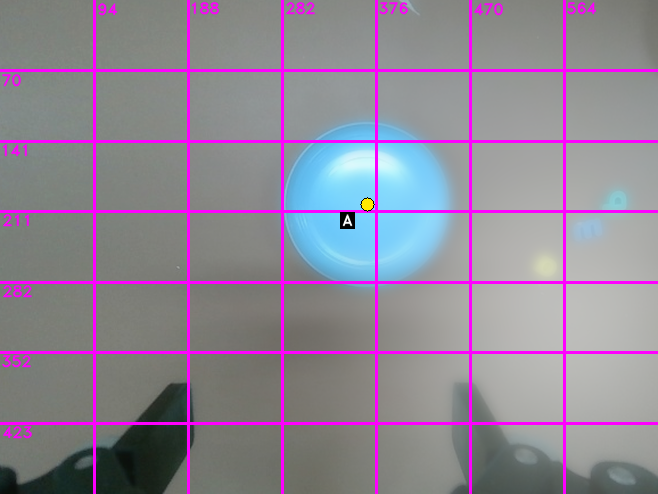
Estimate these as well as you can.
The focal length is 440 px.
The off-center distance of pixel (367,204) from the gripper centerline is 0.03 m right.
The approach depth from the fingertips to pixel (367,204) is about 0.39 m.
